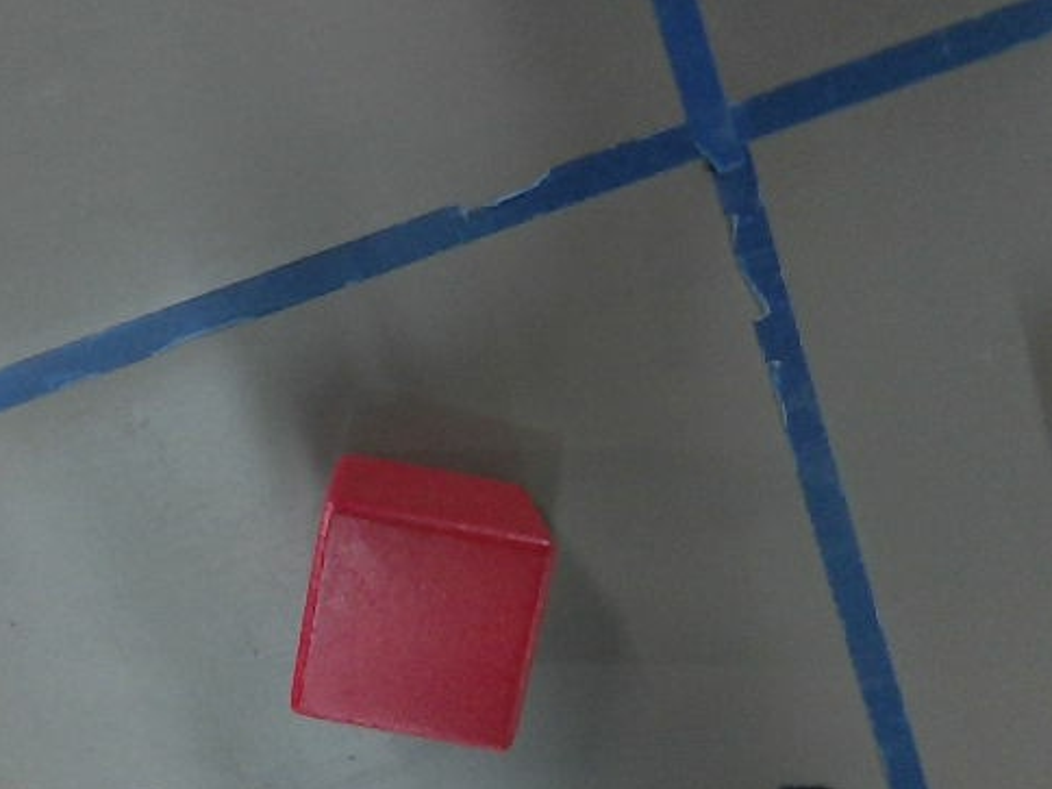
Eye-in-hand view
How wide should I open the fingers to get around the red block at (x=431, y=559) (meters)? The width of the red block at (x=431, y=559) is 0.048 m.
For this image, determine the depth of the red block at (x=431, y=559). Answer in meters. The distance between the lens and the red block at (x=431, y=559) is 0.207 m.
